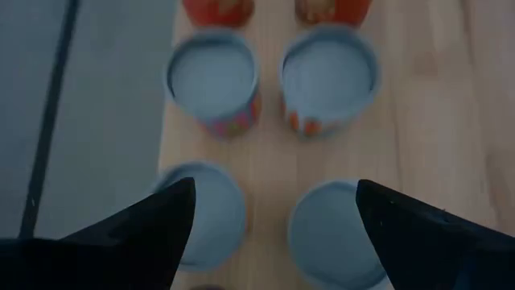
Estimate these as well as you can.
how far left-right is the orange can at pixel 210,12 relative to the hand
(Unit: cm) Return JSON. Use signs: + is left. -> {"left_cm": 5.0}
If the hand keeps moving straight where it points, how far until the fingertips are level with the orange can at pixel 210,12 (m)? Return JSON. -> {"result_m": 0.136}
